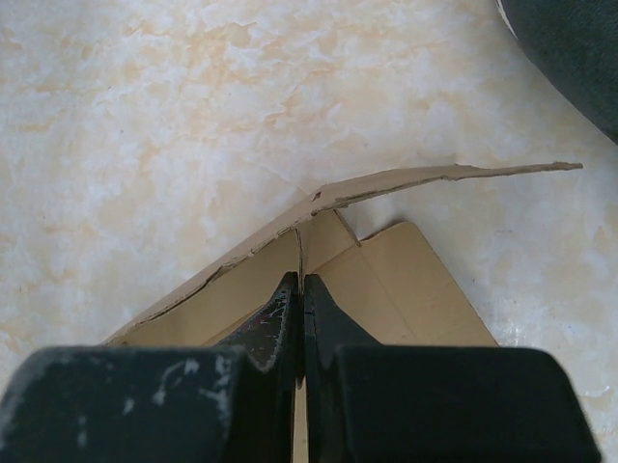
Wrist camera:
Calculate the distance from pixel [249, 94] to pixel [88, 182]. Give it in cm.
21.8 centimetres
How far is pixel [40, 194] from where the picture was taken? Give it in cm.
45.4 centimetres
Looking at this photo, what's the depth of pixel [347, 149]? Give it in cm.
36.3 centimetres
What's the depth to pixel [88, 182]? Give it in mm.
437 millimetres
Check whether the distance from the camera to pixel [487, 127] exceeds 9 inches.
yes
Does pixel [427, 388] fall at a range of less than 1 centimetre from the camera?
no
